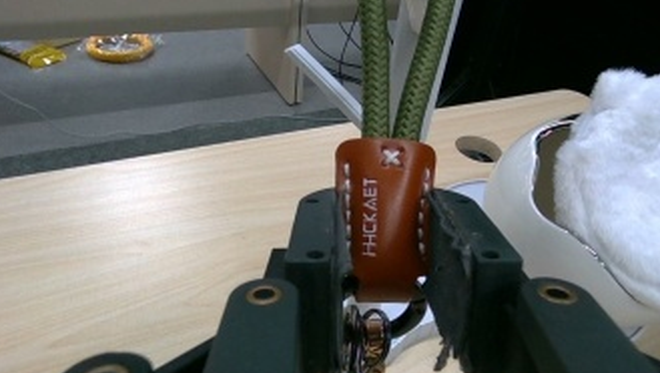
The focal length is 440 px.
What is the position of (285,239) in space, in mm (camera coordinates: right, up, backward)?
(-32, -39, -321)

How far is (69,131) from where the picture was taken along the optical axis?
4.875 feet

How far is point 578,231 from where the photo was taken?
0.213 m

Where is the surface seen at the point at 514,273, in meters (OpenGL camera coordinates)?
(0.032, -0.015, -0.073)

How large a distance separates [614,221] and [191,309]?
239mm

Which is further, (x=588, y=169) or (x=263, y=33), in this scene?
(x=263, y=33)

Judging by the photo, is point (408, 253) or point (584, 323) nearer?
point (584, 323)

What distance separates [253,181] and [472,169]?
0.207 metres

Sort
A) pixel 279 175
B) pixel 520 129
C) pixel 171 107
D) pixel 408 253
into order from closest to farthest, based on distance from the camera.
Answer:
pixel 408 253
pixel 279 175
pixel 520 129
pixel 171 107

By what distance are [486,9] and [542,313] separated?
4.583 feet

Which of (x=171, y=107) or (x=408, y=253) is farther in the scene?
(x=171, y=107)

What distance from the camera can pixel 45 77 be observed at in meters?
1.740

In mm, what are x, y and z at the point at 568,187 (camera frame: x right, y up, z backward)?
(123, 0, -218)

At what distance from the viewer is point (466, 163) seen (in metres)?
0.423

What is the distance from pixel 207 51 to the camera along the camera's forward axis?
81.36 inches

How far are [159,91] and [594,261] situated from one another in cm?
178.2

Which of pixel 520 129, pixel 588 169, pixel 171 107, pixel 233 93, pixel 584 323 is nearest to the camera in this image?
pixel 584 323

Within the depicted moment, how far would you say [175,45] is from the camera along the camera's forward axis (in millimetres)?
2080

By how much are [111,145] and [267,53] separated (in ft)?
2.339

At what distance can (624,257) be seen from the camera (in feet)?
0.670

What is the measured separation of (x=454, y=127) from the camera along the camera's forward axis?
47.9 centimetres

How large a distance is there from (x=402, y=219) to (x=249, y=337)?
51 mm

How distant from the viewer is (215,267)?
11.60 inches
